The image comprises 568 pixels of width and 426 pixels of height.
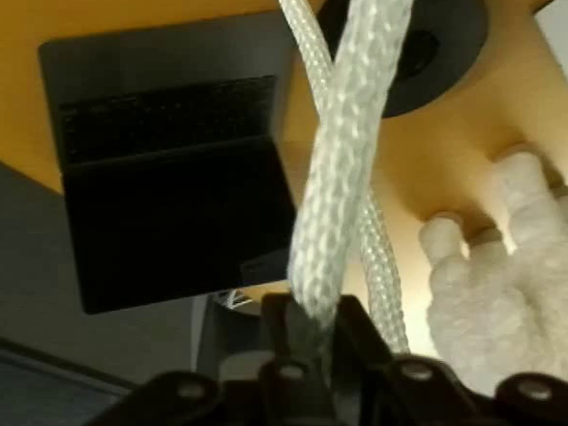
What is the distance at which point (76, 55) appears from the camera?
2.627 feet

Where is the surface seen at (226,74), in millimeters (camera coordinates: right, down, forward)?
(-73, -173, 893)

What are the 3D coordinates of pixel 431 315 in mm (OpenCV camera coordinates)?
(221, 158, 1125)

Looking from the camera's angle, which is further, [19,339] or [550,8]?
[19,339]

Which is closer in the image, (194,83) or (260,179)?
(194,83)

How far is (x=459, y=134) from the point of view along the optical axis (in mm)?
1148

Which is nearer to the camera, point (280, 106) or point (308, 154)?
point (280, 106)

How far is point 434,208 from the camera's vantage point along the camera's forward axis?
51.17 inches

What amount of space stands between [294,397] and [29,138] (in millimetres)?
849

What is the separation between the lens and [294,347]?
0.144m

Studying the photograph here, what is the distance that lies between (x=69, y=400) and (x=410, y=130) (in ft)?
9.343

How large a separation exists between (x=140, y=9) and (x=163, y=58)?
0.069 m

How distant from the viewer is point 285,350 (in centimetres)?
14.1

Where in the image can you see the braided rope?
(357,76)

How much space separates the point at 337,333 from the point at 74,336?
10.817ft

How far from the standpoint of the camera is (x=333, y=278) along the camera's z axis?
0.159 meters

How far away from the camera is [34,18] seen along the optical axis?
761mm

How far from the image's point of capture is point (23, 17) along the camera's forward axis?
75.5cm
